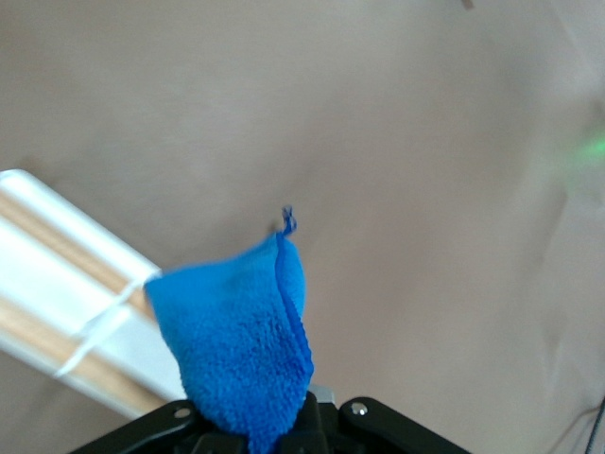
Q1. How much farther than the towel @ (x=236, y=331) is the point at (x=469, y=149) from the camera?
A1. 461mm.

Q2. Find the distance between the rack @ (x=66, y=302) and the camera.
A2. 290mm.

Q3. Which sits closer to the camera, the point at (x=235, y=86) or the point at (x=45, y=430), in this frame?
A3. The point at (x=45, y=430).

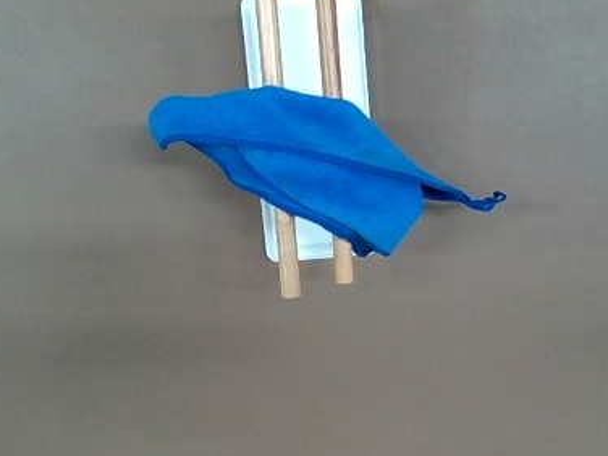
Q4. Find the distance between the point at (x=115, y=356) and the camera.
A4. 620mm.

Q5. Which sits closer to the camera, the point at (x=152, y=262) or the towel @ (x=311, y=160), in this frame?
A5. The towel @ (x=311, y=160).

